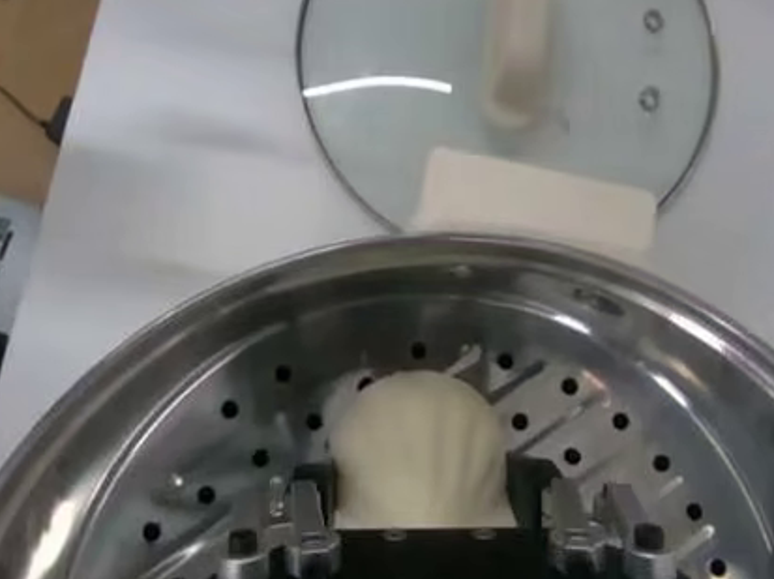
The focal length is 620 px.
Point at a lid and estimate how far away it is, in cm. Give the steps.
Pixel: (565, 36)
Edges: (304, 101), (713, 101)
Span in pixels = 713 - 304 = 409 px
Real span ~ 27.1 cm
Depth = focal length * real span / span in pixels = 620 * 27.1 / 409 = 41.1 cm
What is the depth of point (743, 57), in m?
0.415
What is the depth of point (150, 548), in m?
0.233
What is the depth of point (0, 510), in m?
0.171
